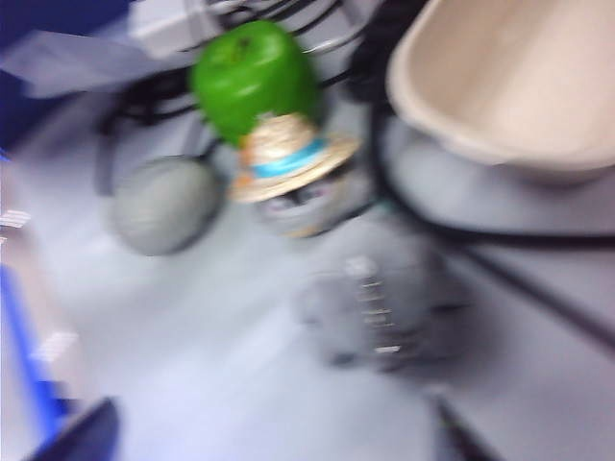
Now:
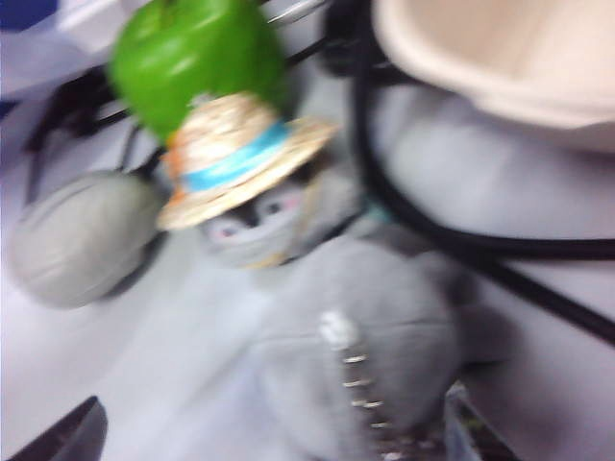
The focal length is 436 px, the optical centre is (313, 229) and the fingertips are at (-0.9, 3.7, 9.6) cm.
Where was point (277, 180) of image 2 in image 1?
[321, 175]
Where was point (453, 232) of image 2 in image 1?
[432, 225]
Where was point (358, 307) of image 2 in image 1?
[377, 255]
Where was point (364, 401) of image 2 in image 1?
[379, 310]
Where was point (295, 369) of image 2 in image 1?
[331, 291]
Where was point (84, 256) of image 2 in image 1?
[173, 217]
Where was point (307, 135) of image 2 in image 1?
[340, 147]
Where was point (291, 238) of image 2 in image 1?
[323, 216]
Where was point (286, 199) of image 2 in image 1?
[322, 189]
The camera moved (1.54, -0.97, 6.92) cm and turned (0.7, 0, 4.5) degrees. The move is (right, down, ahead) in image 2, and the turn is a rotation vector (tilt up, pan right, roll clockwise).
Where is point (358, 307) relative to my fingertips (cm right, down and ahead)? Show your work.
Same point in image 1: (377, 255)
Lens distortion: small
Without the rotation = (377, 255) rotated by (-0.7, 0, -4.5) degrees = (379, 255)
Shift in y = 255 − 307 = -52 px
Pixels from centre = 255 − 229 = 26 px
Depth = (focal length × move down − pixels from centre × move ahead) ÷ shift = (436 × (-0.97) − 26 × 6.92) ÷ (-52) = (-422.92 − 179.92) ÷ (-52) = -602.84 ÷ (-52) = 11.6 cm
Right of the camera = (x − centre x) × depth ÷ focal length = (358 − 313) × 11.6 ÷ 436 = 1.2 cm
Down from the camera = (y − centre y) × depth ÷ focal length = (307 − 229) × 11.6 ÷ 436 = 2.1 cm
Offset = (right, down, depth) − fingertips = (1.2, 2.1, 11.6) − (-0.9, 3.7, 9.6) = (2.1, -1.6, 2.0) cm
Between the fingers? no
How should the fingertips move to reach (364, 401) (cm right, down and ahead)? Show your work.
Same point in image 1: (379, 310)
Lens distortion: small
Without the rotation = (379, 310) rotated by (-0.7, 0, -4.5) degrees = (386, 310)
Shift in y = 310 − 401 = -91 px
Pixels from centre = 310 − 229 = 81 px
Depth = (focal length × move down − pixels from centre × move ahead) ÷ shift = (436 × (-0.97) − 81 × 6.92) ÷ (-91) = (-422.92 − 560.52) ÷ (-91) = -983.44 ÷ (-91) = 10.8 cm
Right of the camera = (x − centre x) × depth ÷ focal length = (364 − 313) × 10.8 ÷ 436 = 1.3 cm
Down from the camera = (y − centre y) × depth ÷ focal length = (401 − 229) × 10.8 ÷ 436 = 4.3 cm
Offset = (right, down, depth) − fingertips = (1.3, 4.3, 10.8) − (-0.9, 3.7, 9.6) = (2.2, 0.6, 1.2) cm
Between the fingers? maybe
